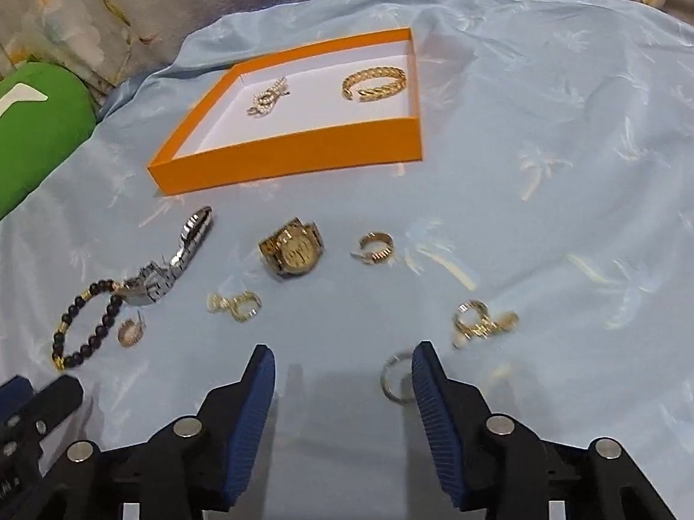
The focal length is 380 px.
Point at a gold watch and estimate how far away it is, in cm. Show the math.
Position in the image: (293, 250)
Edge pixels: (270, 267), (318, 232)
Span in the image = sqrt((318 - 270)**2 + (267 - 232)**2) = 59 px
True span ~ 3.0 cm
Depth = focal length * true span / span in the image = 380 * 3.0 / 59 = 19.3 cm
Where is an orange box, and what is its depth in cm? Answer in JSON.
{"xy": [313, 143], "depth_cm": 23.1}
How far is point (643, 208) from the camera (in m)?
0.160
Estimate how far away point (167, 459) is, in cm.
6.5
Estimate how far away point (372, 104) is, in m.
0.295
